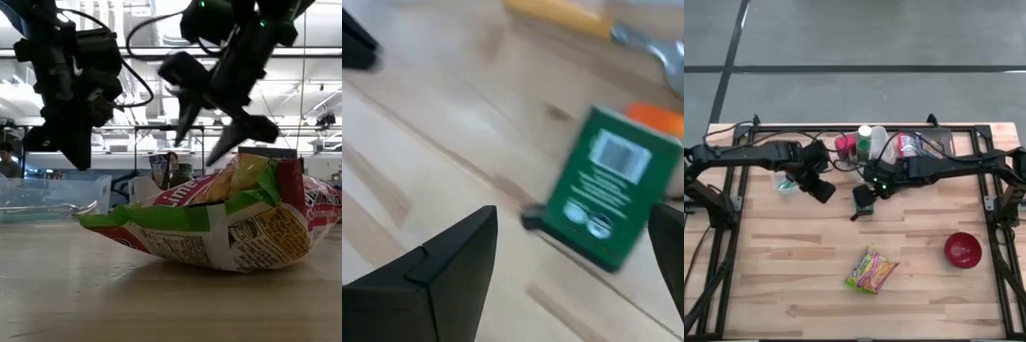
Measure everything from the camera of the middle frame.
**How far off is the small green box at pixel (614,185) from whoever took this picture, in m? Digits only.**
0.168

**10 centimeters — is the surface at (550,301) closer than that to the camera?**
No.

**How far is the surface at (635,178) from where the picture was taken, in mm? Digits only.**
162

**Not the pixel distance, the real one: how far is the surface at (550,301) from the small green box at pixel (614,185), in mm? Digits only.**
107

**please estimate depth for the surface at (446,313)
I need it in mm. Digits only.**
69

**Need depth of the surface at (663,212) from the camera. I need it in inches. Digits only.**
3.9

